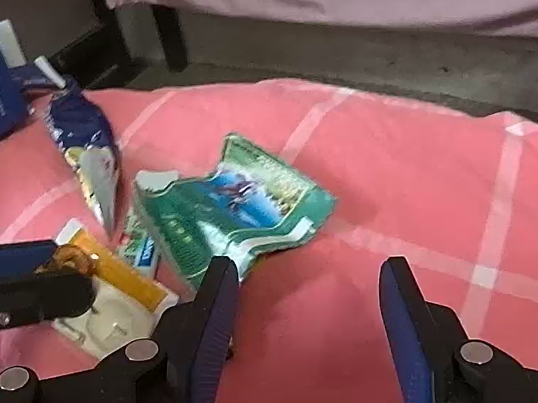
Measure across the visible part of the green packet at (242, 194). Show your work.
Physical span ~ 6.8 cm
Edges: (157, 244), (291, 167)
Apparent span = sqrt((291 - 157)**2 + (244 - 167)**2) = 155 px
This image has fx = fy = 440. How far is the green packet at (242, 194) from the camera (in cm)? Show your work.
Depth = focal length * physical span / apparent span = 440 * 6.8 / 155 = 19.3 cm
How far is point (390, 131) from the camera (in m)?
0.226
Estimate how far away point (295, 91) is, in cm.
26.6
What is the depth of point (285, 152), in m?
0.223
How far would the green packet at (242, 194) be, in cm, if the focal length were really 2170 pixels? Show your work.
Depth = focal length * physical span / apparent span = 2170 * 6.8 / 155 = 95.2 cm
